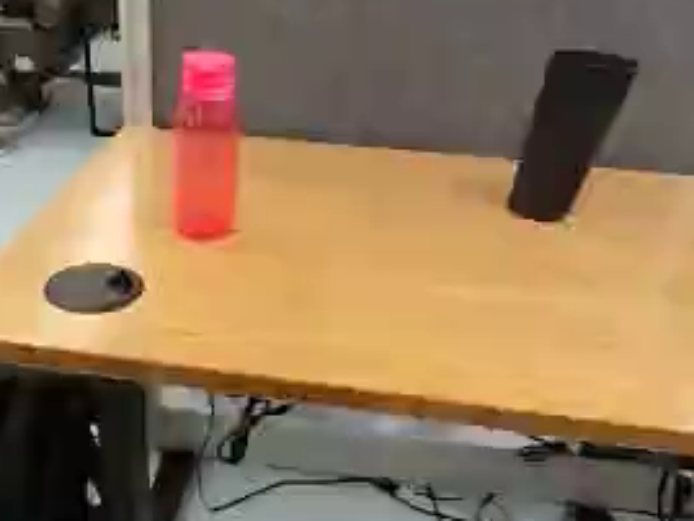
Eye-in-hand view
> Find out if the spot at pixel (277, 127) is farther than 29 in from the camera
yep
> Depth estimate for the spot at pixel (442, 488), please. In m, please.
I'd say 1.327 m.
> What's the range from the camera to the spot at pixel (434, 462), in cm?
I'd say 132.6 cm.
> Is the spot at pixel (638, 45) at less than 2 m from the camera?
yep
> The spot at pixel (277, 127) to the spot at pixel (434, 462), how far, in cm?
It's about 76.0 cm.
